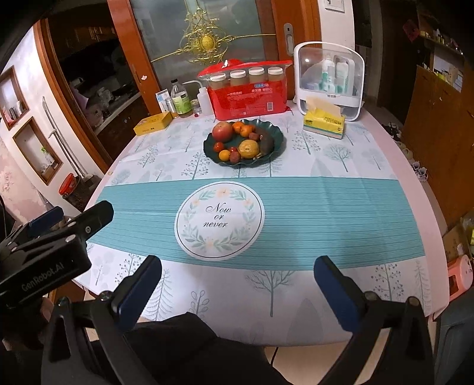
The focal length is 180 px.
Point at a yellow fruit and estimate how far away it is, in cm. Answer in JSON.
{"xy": [249, 149], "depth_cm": 44.9}
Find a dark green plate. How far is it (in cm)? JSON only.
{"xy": [274, 130], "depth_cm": 52.8}
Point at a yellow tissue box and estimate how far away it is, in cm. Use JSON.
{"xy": [158, 122], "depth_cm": 70.4}
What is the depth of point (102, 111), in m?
1.157
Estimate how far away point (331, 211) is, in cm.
35.0
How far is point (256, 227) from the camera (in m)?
0.360
